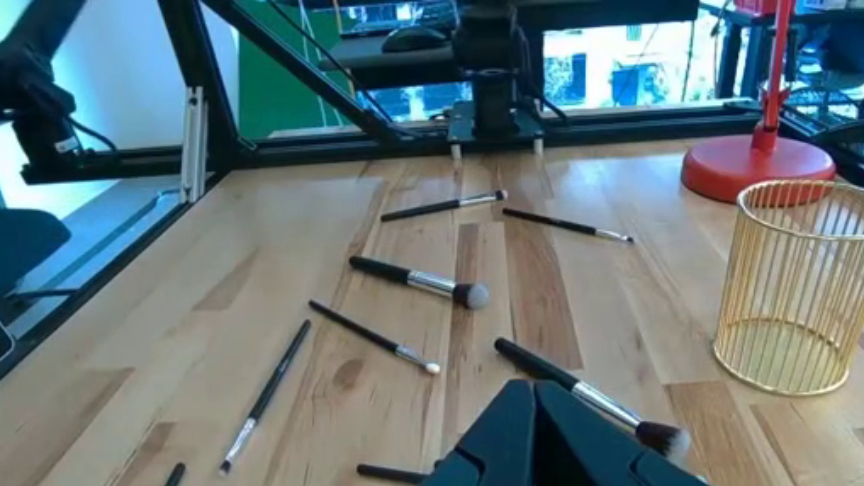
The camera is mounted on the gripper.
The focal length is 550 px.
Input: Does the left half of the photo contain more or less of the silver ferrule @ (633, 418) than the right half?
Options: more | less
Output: less
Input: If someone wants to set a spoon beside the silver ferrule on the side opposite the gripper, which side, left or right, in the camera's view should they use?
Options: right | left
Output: right
